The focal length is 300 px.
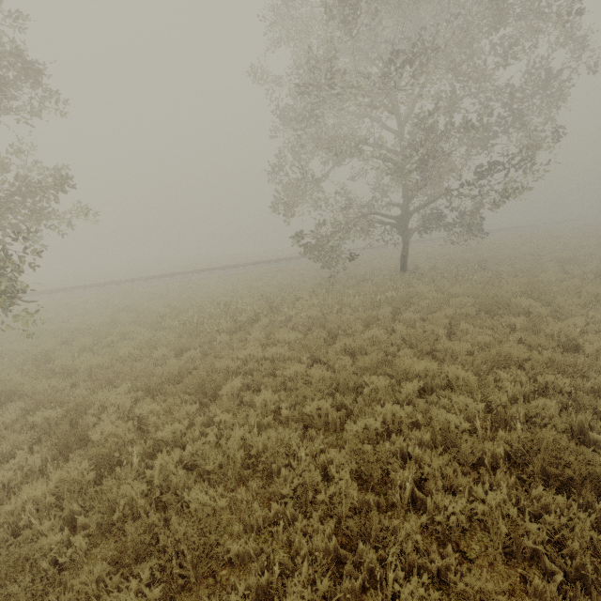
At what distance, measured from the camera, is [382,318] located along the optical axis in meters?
10.5

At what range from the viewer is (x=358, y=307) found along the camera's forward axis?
11766 millimetres

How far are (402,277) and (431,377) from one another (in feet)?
35.6

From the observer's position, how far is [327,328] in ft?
32.7

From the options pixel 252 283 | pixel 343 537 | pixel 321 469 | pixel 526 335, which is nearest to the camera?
pixel 343 537

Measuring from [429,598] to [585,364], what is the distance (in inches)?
235

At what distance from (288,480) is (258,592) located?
119 cm

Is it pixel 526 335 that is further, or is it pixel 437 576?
pixel 526 335

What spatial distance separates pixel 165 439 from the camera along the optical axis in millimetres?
5125

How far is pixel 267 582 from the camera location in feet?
9.95

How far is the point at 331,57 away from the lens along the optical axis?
10.3 m

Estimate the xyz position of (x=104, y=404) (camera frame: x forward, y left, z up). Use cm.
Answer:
(646, 421, -223)

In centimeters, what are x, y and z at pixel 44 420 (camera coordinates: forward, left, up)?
(595, 506, -237)

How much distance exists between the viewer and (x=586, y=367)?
5.55 meters

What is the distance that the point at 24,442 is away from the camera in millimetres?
5730

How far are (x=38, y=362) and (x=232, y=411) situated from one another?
304 inches

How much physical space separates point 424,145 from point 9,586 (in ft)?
47.6

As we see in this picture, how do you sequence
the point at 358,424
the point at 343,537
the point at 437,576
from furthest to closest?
1. the point at 358,424
2. the point at 343,537
3. the point at 437,576

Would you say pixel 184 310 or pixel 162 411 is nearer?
pixel 162 411

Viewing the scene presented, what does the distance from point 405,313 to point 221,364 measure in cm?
711

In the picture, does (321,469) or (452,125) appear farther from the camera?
(452,125)

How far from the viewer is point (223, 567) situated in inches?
134
